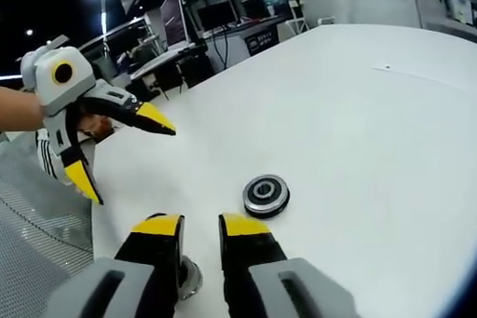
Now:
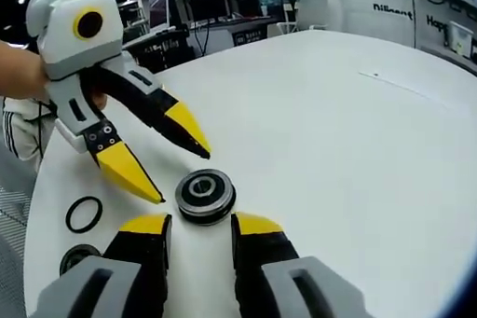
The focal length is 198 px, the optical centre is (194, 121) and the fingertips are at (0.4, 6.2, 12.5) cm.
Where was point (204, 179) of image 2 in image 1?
[265, 183]
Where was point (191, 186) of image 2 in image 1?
[255, 190]
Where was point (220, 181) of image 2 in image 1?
[277, 184]
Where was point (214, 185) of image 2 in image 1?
[273, 187]
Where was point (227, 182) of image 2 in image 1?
[283, 185]
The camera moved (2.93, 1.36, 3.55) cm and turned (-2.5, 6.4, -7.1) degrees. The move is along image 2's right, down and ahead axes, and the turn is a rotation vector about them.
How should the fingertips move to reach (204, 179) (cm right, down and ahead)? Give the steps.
Match in image 1: (265, 183)
Lens distortion: too large to triangulate
Depth ≈ 14.0 cm
Right of the camera = (x - centre x) × depth / focal length = (204 - 194) × 14.0 / 198 = 0.7 cm
Down from the camera = (y - centre y) × depth / focal length = (179 - 121) × 14.0 / 198 = 4.1 cm
Offset = (right, down, depth) - fingertips = (0.7, 4.1, 14.0) - (0.4, 6.2, 12.5) = (0.3, -2.1, 1.5) cm
Between the fingers? no
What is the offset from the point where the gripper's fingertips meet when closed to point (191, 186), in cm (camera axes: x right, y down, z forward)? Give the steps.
Match in image 1: (255, 190)
Lens distortion: too large to triangulate
Depth ≈ 13.6 cm
Right of the camera ≈ -0.2 cm
Down from the camera ≈ 4.7 cm
Offset = (right, down, depth) - fingertips = (-0.2, 4.7, 13.6) - (0.4, 6.2, 12.5) = (-0.6, -1.5, 1.1) cm
Between the fingers? maybe
